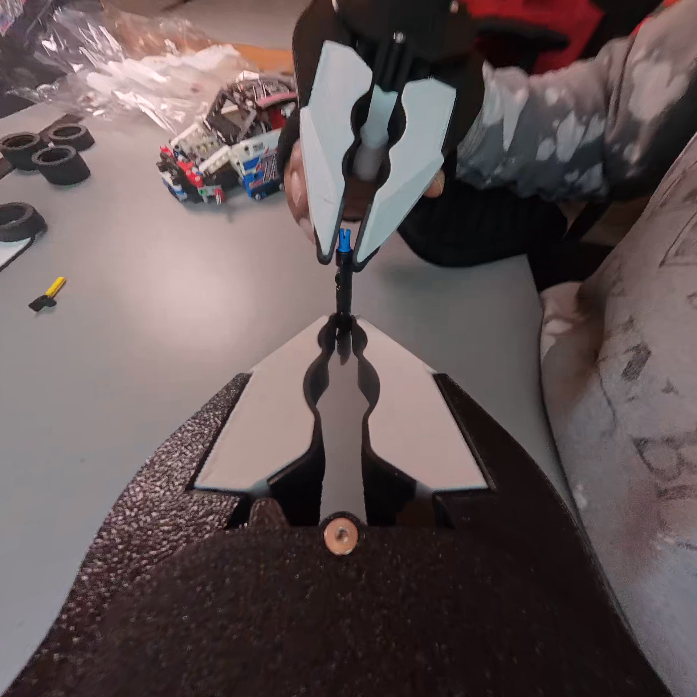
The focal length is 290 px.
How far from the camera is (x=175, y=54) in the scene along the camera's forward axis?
0.466 metres

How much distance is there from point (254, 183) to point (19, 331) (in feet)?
0.801

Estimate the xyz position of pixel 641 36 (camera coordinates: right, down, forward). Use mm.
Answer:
(213, -227, 213)

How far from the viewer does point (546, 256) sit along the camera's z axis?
31.3 cm

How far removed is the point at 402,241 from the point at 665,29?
0.220m

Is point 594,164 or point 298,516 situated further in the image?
point 594,164

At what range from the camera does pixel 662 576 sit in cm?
13.4

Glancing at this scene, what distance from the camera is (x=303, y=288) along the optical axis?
0.865 ft

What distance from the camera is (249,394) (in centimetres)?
8.8

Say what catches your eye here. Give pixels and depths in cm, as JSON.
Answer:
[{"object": "table", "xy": [151, 339], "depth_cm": 22.8}]

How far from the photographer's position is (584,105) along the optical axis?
0.763 feet

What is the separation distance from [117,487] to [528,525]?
0.212 meters

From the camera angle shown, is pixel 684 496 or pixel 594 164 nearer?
pixel 684 496

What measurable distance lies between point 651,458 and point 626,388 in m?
0.036

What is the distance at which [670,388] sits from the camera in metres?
0.139

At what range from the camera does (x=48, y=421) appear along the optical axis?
191mm

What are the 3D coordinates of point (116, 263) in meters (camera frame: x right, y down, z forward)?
(-0.213, -0.079, 0.269)

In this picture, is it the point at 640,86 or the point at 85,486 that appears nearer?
the point at 85,486
